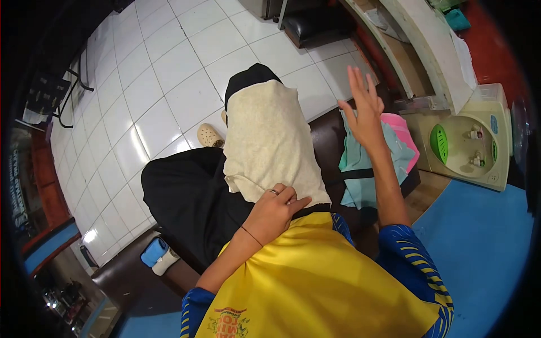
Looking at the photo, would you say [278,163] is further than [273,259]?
Yes

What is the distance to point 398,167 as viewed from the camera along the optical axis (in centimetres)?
42.7

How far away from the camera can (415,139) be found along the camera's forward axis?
1.891 feet

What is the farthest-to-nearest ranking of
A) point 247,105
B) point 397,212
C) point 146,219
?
1. point 146,219
2. point 247,105
3. point 397,212

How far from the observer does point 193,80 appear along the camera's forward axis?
860 mm

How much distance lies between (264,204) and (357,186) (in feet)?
0.85

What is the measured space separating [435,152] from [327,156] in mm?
517

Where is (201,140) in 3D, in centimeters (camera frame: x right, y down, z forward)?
(-39.7, -18.0, 87.8)

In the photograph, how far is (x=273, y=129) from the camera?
0.34 meters

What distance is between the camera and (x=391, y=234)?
24.0cm

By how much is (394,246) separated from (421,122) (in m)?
0.58

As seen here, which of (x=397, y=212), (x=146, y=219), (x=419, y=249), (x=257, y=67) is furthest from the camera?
(x=146, y=219)

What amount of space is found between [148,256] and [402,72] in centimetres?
101.9

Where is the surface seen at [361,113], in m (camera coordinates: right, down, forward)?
(0.155, -0.106, 0.267)

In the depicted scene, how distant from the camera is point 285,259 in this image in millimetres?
253

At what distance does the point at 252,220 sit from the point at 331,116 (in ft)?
1.14

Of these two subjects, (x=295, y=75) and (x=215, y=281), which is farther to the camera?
(x=295, y=75)

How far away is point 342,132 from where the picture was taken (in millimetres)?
432

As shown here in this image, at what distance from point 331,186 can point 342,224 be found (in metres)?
0.12

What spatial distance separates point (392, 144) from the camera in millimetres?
416

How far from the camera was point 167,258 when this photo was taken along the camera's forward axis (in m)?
0.43

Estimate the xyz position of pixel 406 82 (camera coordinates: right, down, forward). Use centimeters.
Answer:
(40.9, -28.3, 36.1)

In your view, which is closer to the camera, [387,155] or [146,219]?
[387,155]
